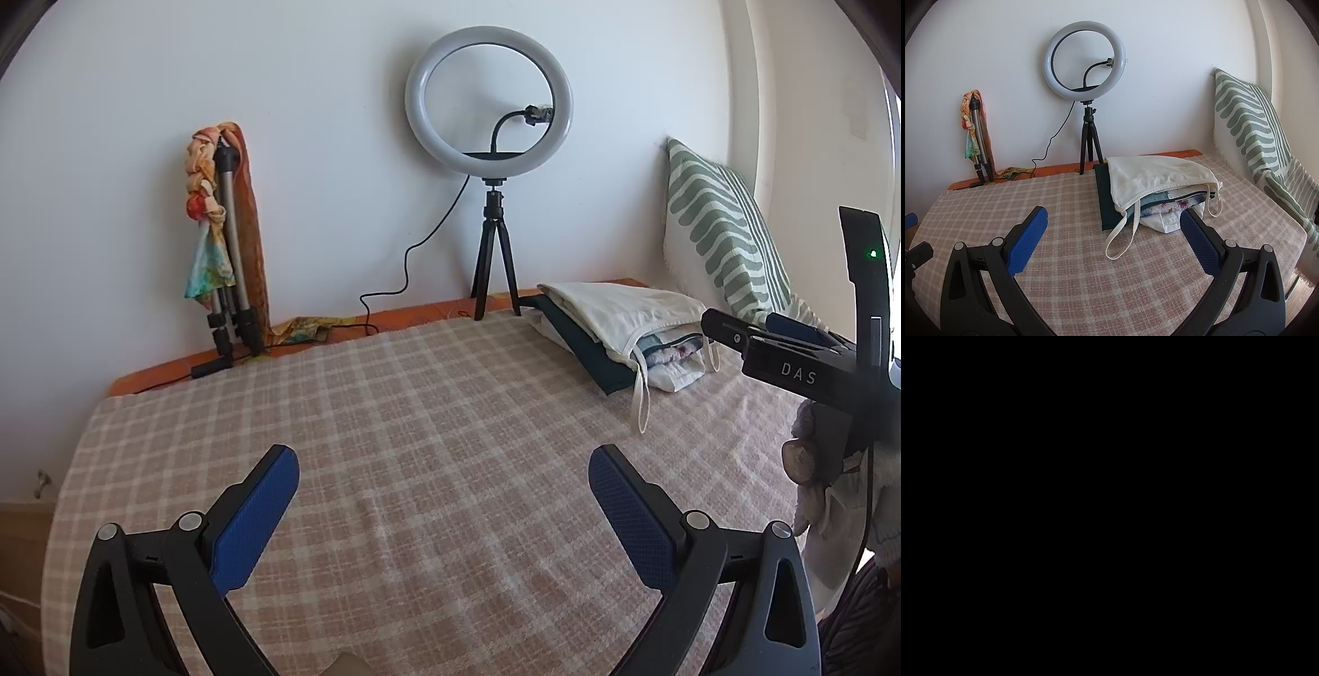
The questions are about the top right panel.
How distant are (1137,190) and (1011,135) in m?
0.461

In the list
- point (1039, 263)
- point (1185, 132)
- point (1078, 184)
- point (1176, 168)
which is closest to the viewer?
point (1039, 263)

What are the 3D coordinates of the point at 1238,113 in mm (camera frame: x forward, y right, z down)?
(475, 514, -201)

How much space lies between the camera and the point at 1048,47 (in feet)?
1.161

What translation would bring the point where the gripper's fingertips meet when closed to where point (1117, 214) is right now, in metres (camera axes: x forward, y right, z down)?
(0.150, 0.007, 0.057)

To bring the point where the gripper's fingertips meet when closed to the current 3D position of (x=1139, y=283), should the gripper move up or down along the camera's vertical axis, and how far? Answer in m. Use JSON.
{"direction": "down", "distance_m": 0.146}

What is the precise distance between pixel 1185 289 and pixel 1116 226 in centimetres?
15.8

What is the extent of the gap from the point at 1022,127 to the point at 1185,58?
0.672 m

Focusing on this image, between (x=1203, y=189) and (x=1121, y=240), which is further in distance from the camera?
(x=1203, y=189)

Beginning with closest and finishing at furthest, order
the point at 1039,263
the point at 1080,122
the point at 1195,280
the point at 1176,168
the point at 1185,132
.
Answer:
the point at 1195,280
the point at 1039,263
the point at 1176,168
the point at 1080,122
the point at 1185,132

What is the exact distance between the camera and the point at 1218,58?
1.689 feet

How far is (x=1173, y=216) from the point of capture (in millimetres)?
290

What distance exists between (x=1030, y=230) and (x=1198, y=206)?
32.9 centimetres

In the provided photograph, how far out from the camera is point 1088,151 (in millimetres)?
556

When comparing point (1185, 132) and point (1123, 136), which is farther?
point (1185, 132)

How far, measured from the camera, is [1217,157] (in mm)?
580

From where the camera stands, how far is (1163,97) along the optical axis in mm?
553

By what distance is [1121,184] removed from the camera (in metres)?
0.324

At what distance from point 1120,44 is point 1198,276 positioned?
1.737ft

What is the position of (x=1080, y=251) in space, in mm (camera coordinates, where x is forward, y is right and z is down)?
(248, -57, 157)

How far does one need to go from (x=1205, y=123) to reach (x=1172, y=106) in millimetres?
218

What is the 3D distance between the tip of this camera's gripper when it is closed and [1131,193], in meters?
0.185

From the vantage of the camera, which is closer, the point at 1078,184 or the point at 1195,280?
the point at 1195,280

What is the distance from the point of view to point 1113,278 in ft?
0.657

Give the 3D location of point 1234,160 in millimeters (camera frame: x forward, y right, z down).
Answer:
(516, 498, -12)

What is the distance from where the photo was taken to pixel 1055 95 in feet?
1.517

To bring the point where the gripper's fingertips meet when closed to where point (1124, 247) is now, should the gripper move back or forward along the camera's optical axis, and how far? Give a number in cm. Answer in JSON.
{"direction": "forward", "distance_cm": 12.7}
